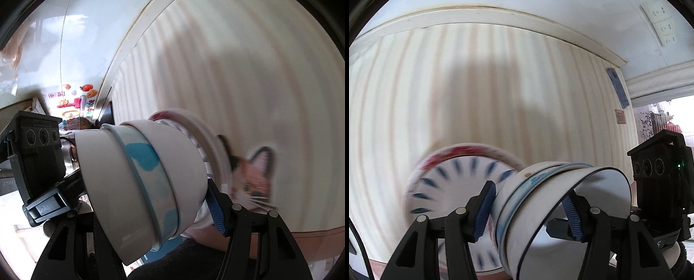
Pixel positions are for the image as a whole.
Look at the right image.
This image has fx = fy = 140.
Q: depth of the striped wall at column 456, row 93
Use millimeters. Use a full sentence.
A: Relative to the camera, the striped wall at column 456, row 93 sits at a depth of 195 mm.
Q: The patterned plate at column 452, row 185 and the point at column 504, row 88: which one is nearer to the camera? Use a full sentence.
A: Comparing the patterned plate at column 452, row 185 and the point at column 504, row 88, the smaller distance from the camera belongs to the patterned plate at column 452, row 185.
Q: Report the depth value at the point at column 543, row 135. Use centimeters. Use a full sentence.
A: The camera sees the point at column 543, row 135 at a depth of 24.7 cm.
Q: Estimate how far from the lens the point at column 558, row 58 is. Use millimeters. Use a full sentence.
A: The camera sees the point at column 558, row 58 at a depth of 291 mm.
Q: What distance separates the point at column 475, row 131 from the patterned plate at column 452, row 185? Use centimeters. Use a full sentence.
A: The Euclidean distance from the point at column 475, row 131 to the patterned plate at column 452, row 185 measures 8.4 cm.
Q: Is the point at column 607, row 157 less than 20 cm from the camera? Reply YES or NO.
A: NO
